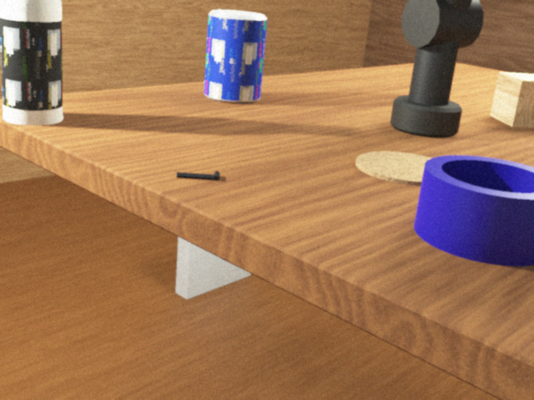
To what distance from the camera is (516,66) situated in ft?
11.76

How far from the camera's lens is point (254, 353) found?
187.5cm

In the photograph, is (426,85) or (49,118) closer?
(49,118)

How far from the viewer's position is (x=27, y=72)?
66.9 cm

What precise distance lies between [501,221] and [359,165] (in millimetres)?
212

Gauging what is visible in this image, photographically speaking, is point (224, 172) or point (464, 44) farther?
point (464, 44)

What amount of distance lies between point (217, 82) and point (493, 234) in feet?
1.61

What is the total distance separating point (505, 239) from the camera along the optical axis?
1.484 feet

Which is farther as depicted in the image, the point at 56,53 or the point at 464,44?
the point at 464,44

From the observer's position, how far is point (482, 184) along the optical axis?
53.1cm

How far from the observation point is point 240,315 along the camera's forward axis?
206.6cm

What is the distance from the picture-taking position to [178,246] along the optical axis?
209.9 centimetres

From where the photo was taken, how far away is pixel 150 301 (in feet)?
6.89

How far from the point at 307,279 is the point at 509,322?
126 mm

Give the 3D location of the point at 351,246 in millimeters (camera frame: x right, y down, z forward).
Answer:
(58, 32, 467)

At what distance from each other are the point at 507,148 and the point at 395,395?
44.33 inches

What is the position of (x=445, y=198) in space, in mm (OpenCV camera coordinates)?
(122, -1, 465)
